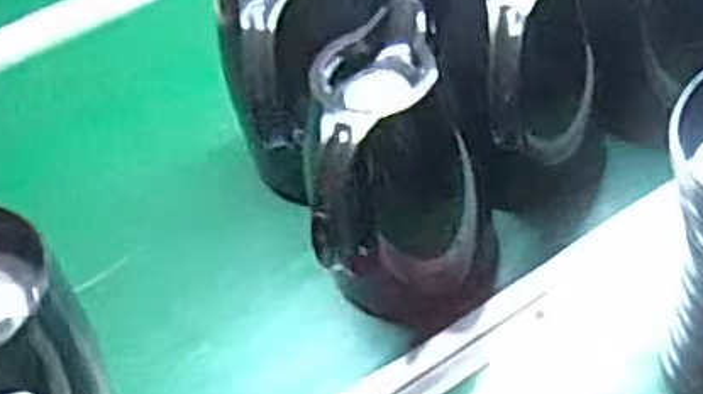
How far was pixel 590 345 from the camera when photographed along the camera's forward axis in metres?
0.652

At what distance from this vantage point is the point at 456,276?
70.8 centimetres

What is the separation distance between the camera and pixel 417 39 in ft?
1.994

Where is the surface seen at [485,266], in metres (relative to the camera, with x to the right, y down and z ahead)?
(0.105, 0.054, 0.732)

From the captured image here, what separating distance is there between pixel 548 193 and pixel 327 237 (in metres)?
0.231

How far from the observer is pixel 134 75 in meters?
1.080

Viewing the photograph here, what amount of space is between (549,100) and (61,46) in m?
0.544

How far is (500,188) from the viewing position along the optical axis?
71.8 cm

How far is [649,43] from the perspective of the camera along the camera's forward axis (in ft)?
2.379

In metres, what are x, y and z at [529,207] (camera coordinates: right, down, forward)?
(0.142, 0.008, 0.740)

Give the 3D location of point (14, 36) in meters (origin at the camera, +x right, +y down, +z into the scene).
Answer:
(-0.329, -0.159, 1.030)

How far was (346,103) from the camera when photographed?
1.986ft

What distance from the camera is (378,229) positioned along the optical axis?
64.1 cm

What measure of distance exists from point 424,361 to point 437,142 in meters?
0.161

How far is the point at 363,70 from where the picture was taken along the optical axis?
0.620 metres

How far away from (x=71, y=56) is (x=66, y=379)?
0.495 m
